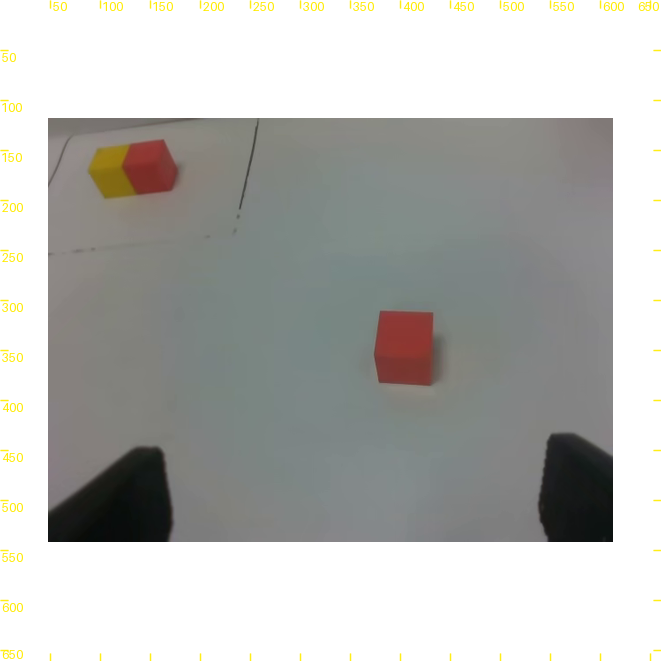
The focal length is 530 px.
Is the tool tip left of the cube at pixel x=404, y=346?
Yes.
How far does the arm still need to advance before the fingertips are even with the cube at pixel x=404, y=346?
Approximately 24.1 centimetres.
